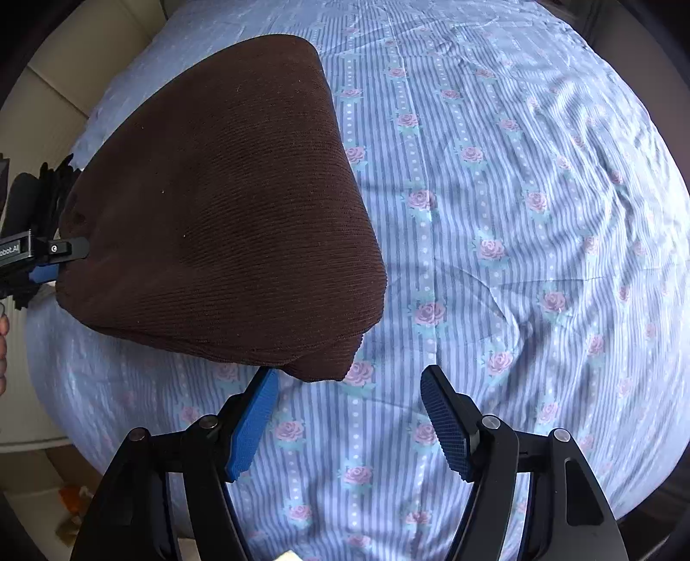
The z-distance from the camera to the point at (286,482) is 17 cm.
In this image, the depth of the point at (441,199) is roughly 19 cm.
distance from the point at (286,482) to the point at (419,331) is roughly 16 cm
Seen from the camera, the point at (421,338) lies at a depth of 18 cm.
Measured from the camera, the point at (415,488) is 16 cm away.
